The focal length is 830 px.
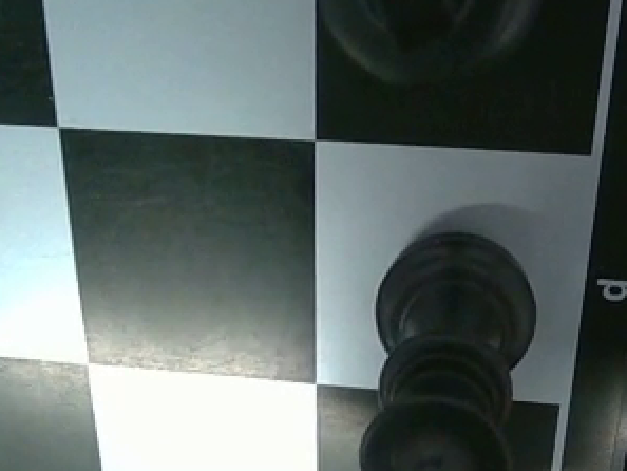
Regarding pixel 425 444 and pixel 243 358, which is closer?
pixel 425 444

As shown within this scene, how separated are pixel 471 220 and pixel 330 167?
0.02 meters

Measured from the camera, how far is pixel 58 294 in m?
0.11

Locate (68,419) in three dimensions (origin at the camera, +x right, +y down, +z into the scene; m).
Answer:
(-0.034, 0.026, 0.117)

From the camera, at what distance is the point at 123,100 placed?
10.2 cm

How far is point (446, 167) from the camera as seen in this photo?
9.6 cm

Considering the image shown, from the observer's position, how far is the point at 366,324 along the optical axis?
10.4cm

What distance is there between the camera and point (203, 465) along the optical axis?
0.377 ft

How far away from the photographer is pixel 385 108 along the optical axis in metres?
0.10

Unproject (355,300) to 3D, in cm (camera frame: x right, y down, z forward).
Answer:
(0.5, 0.8, 10.3)

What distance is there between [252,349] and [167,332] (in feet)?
0.04

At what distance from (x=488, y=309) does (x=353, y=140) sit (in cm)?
2.5

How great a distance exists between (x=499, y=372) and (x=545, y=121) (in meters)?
0.03

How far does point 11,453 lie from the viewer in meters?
0.12

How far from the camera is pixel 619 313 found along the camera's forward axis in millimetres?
96

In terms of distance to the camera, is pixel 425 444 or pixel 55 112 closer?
pixel 425 444

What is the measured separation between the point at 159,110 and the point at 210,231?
15 millimetres

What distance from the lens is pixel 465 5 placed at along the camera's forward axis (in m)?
0.09

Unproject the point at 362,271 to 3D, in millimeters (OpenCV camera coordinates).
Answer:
(6, 4, 102)

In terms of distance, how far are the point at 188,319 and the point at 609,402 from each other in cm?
5.5
